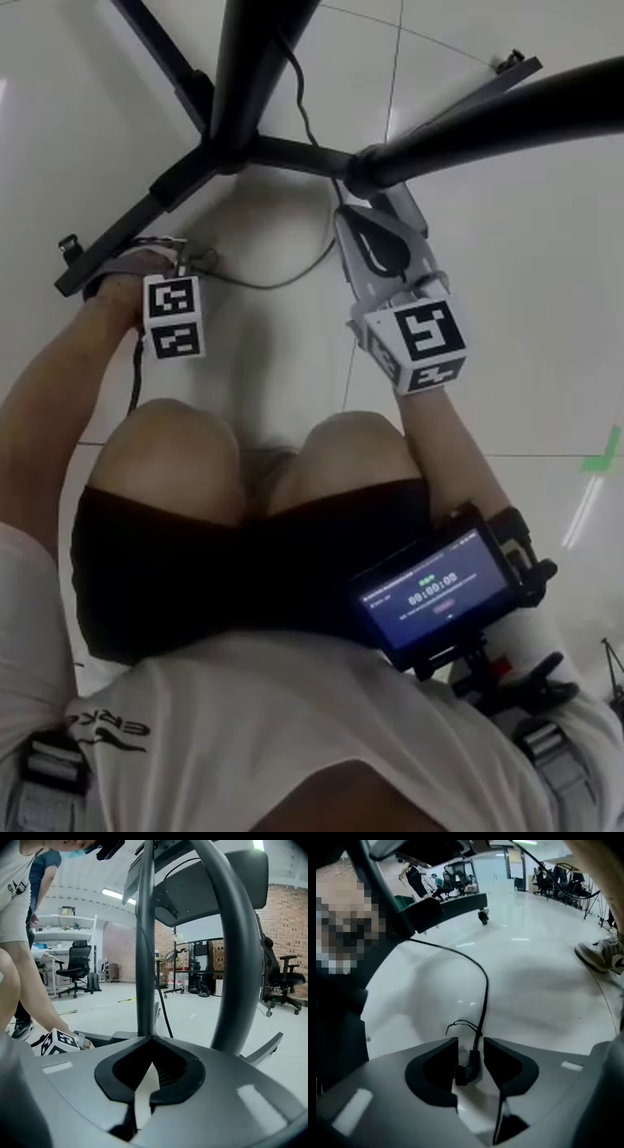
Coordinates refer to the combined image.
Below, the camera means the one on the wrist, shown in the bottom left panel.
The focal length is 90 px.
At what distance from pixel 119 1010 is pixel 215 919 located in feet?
5.310

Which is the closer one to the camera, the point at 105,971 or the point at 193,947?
the point at 193,947

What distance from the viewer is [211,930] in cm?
94.3

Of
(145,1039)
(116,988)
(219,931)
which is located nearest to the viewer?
(145,1039)

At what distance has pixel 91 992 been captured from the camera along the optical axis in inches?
61.22

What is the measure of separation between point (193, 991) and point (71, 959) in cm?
249.7

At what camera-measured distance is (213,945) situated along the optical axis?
155.7 cm

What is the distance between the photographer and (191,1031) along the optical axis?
0.483 meters

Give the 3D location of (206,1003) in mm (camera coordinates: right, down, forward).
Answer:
(628, 121, 1010)

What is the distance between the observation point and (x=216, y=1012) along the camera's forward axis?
737mm

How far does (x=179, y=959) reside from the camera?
1.751 meters

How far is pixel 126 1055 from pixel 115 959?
17.262 feet

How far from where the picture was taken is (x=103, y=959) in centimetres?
555.1

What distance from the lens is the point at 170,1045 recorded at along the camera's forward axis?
0.278 feet

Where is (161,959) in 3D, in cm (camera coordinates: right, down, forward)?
(17.3, -79.4, 200.1)

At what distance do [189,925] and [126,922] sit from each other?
2.955 m

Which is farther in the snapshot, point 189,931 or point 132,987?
point 132,987

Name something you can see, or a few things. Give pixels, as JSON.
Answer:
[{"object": "screen stand", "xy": [145, 960]}]
